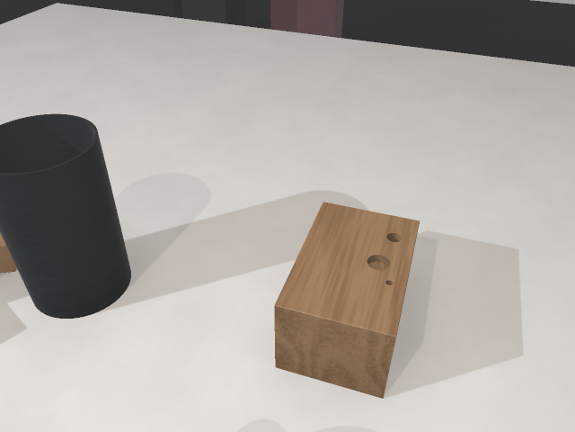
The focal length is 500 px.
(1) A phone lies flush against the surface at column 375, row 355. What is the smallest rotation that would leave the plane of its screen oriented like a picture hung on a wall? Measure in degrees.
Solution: 0°
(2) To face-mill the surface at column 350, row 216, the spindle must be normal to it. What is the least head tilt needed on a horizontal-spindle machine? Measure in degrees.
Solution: 90°
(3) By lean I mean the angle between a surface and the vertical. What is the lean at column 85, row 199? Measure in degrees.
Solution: 0°
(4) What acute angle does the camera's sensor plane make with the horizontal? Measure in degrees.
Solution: 52°
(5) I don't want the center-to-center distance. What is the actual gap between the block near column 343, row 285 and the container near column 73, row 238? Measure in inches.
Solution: 5.0 in
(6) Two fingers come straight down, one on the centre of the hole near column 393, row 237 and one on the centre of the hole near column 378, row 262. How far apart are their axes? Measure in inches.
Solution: 1.1 in
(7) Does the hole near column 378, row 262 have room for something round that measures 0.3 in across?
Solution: yes
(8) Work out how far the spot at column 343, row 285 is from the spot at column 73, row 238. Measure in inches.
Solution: 6.8 in
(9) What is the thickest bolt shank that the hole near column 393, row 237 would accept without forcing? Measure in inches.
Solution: 0.4 in
